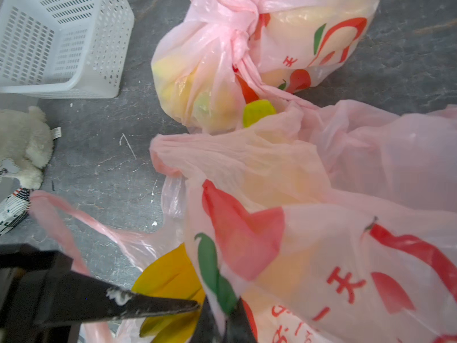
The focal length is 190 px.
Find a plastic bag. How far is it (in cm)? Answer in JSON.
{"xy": [236, 42], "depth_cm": 18.9}
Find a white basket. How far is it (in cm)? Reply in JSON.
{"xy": [57, 47], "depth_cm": 52.0}
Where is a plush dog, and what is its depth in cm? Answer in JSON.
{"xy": [6, 135], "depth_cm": 39.9}
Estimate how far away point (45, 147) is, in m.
0.454
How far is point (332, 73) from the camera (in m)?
0.283
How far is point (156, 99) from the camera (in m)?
0.386
